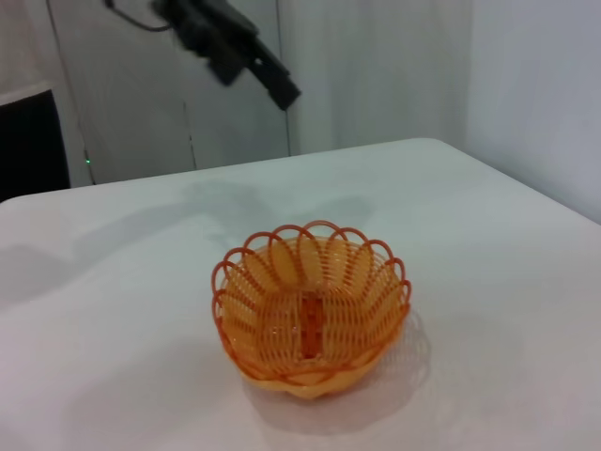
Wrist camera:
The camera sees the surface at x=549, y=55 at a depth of 22.6 in.
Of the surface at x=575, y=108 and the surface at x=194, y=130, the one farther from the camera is the surface at x=194, y=130.
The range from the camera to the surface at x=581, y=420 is 12.1 in.
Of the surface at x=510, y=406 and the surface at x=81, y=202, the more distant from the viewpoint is the surface at x=81, y=202.
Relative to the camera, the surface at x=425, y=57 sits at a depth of 30.7 in.
